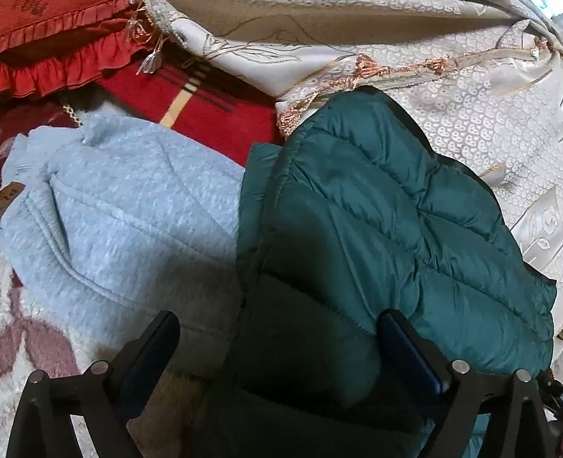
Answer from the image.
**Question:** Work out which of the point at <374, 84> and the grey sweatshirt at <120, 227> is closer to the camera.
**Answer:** grey sweatshirt at <120, 227>

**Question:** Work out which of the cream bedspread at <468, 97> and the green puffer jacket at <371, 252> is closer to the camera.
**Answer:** green puffer jacket

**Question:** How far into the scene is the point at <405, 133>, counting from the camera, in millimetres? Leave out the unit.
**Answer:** 133

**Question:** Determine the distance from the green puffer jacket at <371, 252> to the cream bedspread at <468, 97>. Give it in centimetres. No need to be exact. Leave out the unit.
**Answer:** 23

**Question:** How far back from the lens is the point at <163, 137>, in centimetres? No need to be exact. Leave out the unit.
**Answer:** 17

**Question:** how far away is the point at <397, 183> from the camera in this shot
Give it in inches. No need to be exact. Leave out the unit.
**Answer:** 5

